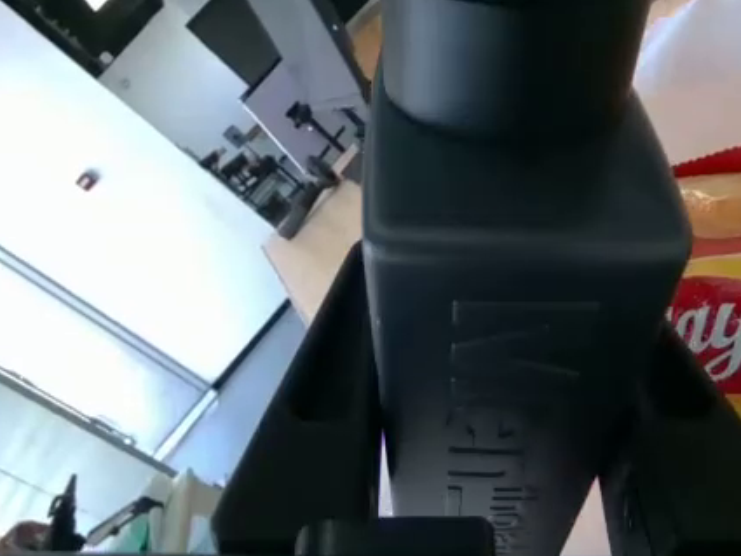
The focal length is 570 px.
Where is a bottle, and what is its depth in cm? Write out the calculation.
Location: (529, 227)
Edges: (365, 257), (686, 257)
Span in the image = 686 - 365 = 321 px
Physical span ≈ 3.4 cm
Depth = focal length · physical span / span in the image = 570 · 3.4 / 321 = 6.0 cm
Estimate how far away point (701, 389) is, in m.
0.084
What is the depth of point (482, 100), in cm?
6.2
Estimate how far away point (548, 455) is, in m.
0.088
